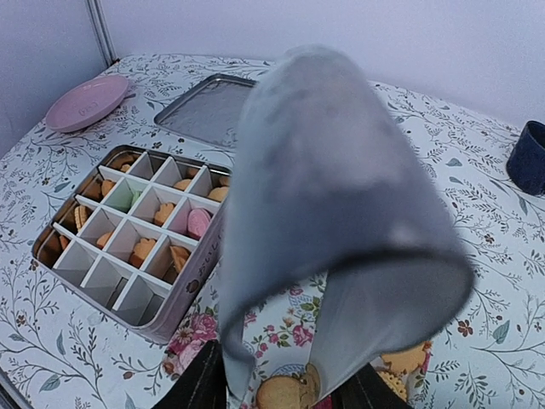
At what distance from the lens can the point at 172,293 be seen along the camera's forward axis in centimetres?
21.1

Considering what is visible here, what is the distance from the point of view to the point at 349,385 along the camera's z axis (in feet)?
0.232

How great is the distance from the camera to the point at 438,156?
0.382 m

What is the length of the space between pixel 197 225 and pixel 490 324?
0.317 meters

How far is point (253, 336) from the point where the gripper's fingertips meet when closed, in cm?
15.6

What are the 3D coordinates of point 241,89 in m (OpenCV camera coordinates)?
(-0.060, -0.209, 0.505)

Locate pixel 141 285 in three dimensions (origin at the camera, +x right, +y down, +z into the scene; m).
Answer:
(-0.115, 0.071, 0.228)

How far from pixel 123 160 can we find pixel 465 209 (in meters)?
0.440

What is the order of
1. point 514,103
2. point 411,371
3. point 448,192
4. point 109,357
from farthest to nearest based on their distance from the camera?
1. point 514,103
2. point 448,192
3. point 109,357
4. point 411,371

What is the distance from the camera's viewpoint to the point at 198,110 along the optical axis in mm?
456

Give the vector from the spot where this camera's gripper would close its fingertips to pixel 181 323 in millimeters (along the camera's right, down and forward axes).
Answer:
(-82, 53, 137)

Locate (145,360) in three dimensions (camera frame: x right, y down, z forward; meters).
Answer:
(-0.118, 0.144, 0.221)

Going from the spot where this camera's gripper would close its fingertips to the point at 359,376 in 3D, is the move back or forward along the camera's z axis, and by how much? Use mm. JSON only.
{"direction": "back", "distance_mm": 26}

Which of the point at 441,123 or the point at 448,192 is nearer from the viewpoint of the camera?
the point at 448,192

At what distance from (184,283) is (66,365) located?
0.166 metres

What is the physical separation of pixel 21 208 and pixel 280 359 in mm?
441

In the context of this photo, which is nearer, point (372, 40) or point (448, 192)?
point (448, 192)

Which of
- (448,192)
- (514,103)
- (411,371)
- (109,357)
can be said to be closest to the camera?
(411,371)

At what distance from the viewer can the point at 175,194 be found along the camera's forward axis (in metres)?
0.282

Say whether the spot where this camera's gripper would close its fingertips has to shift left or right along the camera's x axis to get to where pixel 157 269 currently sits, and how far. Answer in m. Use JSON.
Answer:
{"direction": "left", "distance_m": 0.106}

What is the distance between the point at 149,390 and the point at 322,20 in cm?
62.6

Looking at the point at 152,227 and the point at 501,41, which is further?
the point at 501,41

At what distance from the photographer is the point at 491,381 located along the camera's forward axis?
0.187m

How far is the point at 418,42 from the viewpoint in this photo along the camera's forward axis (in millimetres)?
444

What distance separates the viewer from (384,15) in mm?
435

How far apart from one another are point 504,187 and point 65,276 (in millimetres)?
575

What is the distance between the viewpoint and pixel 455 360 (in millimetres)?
208
